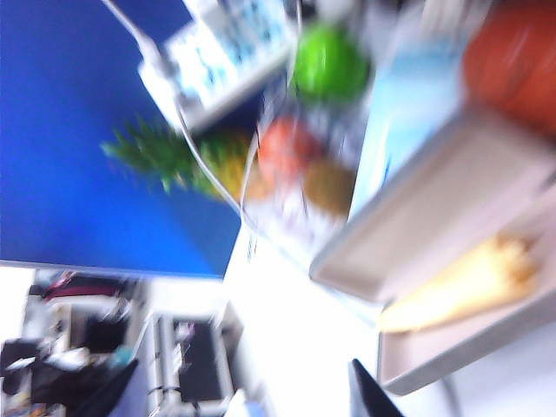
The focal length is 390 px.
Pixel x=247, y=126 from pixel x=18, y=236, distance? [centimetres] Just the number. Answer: 34.2
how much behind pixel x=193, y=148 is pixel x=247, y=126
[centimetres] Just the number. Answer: 17.0
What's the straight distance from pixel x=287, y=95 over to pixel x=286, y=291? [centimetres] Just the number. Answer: 23.7
